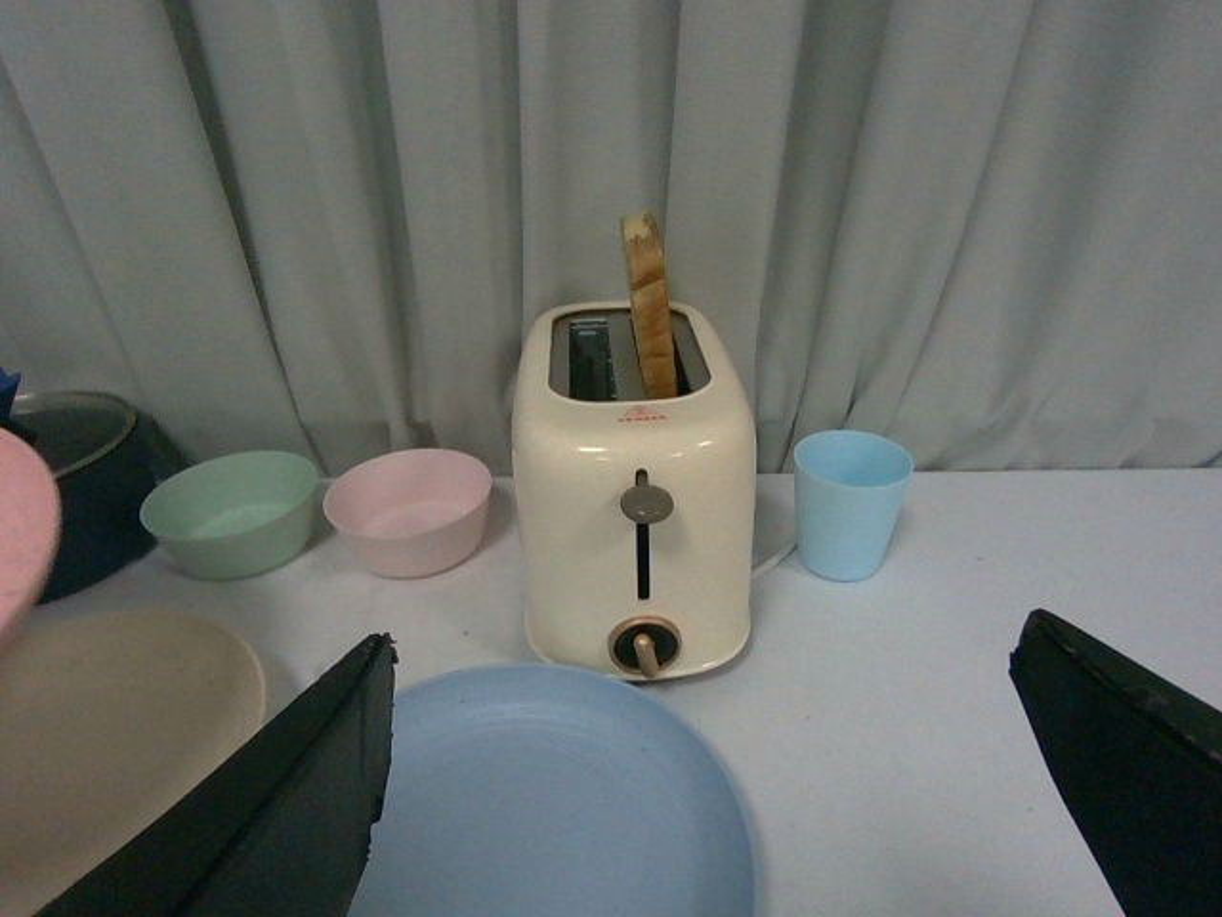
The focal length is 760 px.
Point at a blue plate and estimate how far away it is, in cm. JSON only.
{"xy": [548, 791], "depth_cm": 37.1}
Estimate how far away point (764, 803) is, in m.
0.371
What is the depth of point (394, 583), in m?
0.523
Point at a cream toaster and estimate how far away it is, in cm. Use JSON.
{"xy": [634, 486], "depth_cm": 35.4}
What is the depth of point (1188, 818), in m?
0.071
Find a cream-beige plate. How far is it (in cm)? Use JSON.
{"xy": [125, 705], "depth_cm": 42.5}
